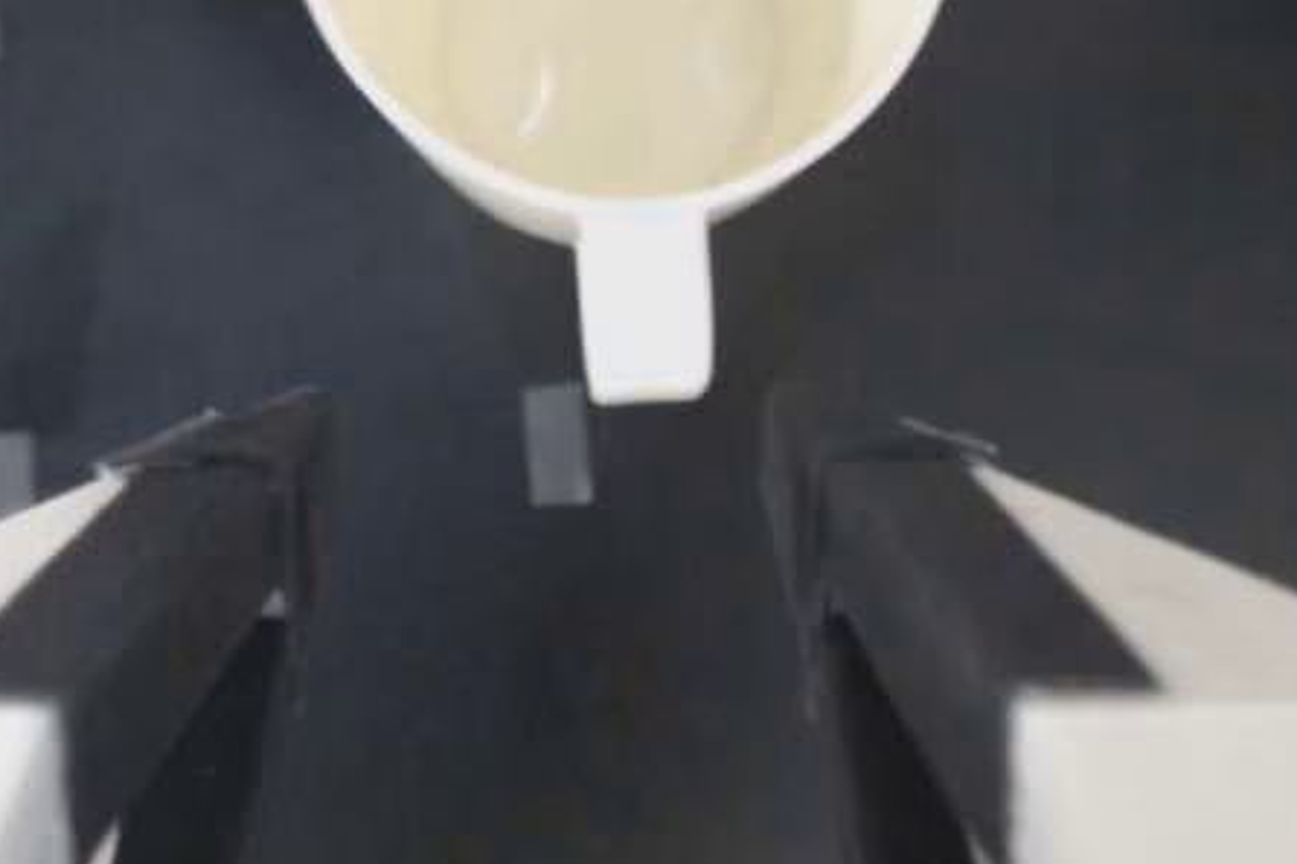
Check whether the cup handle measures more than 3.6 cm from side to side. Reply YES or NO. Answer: NO
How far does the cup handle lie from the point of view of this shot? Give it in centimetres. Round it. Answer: 23 cm
